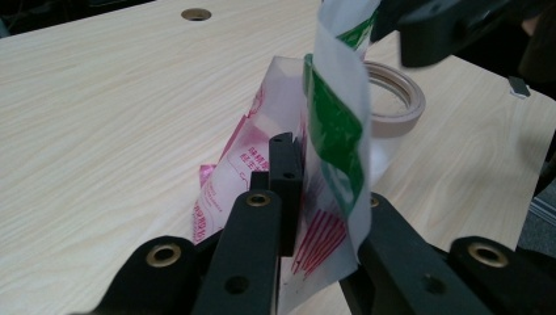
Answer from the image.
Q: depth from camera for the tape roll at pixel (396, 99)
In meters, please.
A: 0.240m
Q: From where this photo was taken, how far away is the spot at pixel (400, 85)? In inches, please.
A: 9.3in
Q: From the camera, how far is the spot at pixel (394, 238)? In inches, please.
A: 2.4in
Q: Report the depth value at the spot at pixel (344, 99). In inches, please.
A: 2.5in
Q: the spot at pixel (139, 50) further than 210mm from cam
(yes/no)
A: yes
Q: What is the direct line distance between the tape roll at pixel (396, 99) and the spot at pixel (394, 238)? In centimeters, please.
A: 20.5cm
